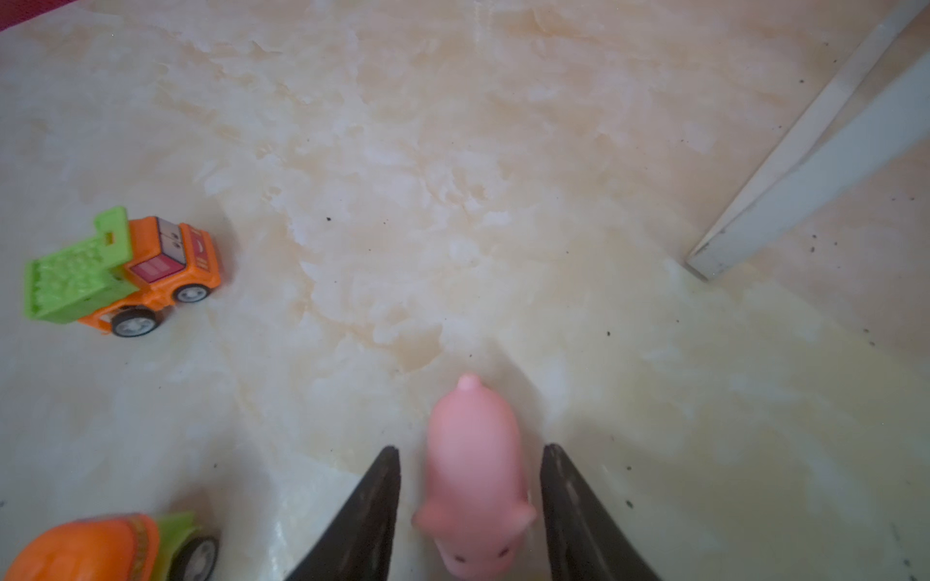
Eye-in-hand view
Input: If the image is revealed gradually from the bottom up, which of the dump truck seen at (120, 271) or the little pink pig seen at (472, 502) appears first?
Output: The little pink pig
Input: With the photo rotated by two full turns, is the dump truck seen at (120, 271) to the right or left of the little pink pig seen at (472, 502)?
Output: Left
Input: Trimming a strip off just one side edge, which side, left or right, would you crop to cut out the little pink pig seen at (472, 502) but keep the dump truck seen at (120, 271)?
Output: Right
